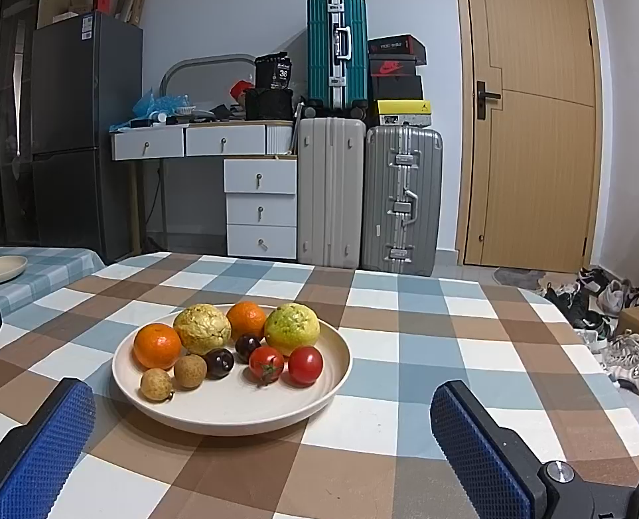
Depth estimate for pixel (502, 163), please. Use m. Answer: Around 2.19 metres.
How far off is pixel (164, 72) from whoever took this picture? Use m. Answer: 2.21 metres, roughly.
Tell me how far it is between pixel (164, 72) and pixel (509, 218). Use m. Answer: It comes to 2.29 metres.
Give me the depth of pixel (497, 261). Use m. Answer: 2.36 metres, roughly.
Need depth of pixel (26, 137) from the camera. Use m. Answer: About 1.96 metres.
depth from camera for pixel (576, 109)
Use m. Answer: Close to 2.03 metres.
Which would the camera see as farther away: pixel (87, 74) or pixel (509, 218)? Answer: Farther: pixel (509, 218)
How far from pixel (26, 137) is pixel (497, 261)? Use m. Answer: Approximately 3.02 metres.
